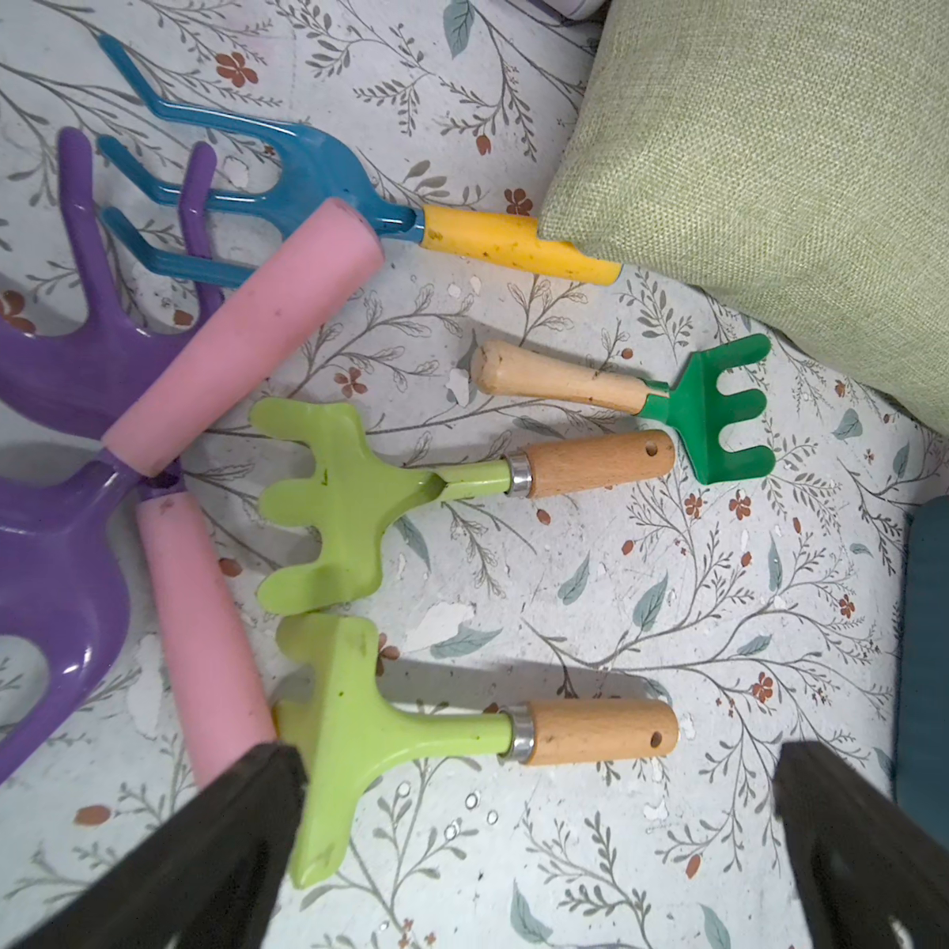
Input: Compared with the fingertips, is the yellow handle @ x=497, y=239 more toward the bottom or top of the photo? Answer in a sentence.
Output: The yellow handle @ x=497, y=239 is closer to the top edge than the fingertips.
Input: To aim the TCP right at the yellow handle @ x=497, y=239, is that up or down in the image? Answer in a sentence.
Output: Nudge it up.
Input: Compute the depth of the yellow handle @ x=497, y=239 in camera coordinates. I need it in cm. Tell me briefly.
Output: Somewhere near 23.7 centimetres.
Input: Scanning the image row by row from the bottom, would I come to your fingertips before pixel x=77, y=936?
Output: No.
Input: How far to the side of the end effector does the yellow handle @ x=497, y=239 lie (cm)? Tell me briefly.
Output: 2.4 centimetres left, more or less.
